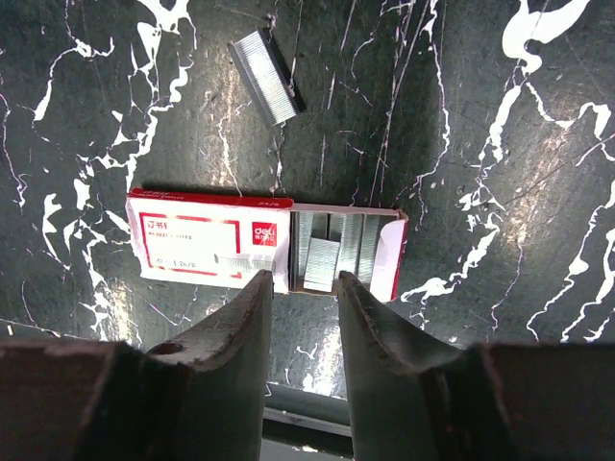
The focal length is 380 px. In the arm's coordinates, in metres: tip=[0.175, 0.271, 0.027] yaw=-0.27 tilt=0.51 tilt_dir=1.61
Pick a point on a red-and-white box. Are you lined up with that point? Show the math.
Red-and-white box: pixel (202, 239)
Where the gripper would land: (310, 272)
Gap right in the image ~ -0.043 m
Gap up in the image ~ 0.014 m
Image right, in the arm's axes = (cos(yaw), sin(yaw)) = (cos(-0.27), sin(-0.27)) = (0.964, -0.267)
Image up, in the arm's axes = (-sin(yaw), cos(yaw)) = (0.267, 0.964)
Move = gap right * image right + gap up * image up = -0.043 * (0.964, -0.267) + 0.014 * (0.267, 0.964) = (-0.038, 0.025) m
Target = tip + move = (0.175, 0.271) + (-0.038, 0.025) = (0.137, 0.296) m
Length of the move = sqrt((-0.038)**2 + 0.025**2) = 0.045 m
Lined up (within 0.02 m)? 0.045 >= 0.02, so no
